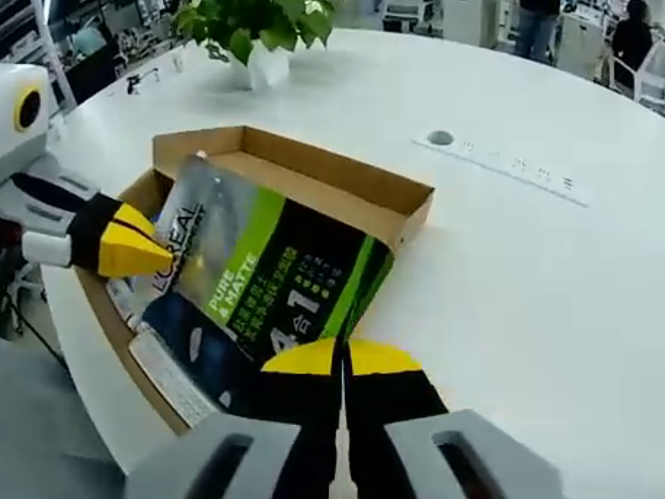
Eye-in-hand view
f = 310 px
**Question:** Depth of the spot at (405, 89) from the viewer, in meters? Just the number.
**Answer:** 0.550

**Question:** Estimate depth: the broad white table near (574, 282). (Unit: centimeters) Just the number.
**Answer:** 25.6

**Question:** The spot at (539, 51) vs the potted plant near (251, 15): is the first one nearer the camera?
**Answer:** No.

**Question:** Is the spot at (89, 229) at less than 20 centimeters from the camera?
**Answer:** Yes.

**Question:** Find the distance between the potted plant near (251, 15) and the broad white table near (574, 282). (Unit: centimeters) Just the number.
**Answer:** 68.9

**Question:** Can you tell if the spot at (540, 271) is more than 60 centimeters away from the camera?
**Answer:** No.

